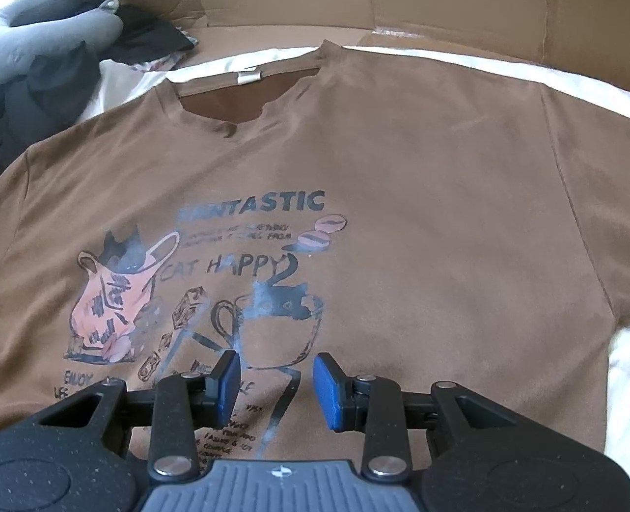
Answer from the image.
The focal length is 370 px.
[INFO] camera range to the spot at [214, 26] (inches): 20.2
[INFO] camera range to the spot at [107, 203] (inches): 11.6
[INFO] camera range to the spot at [261, 76] (inches): 13.3
[INFO] camera range to the spot at [100, 294] (inches): 9.7
[INFO] camera range to the spot at [236, 506] (inches): 1.8
[INFO] camera range to the spot at [89, 288] (inches): 9.8
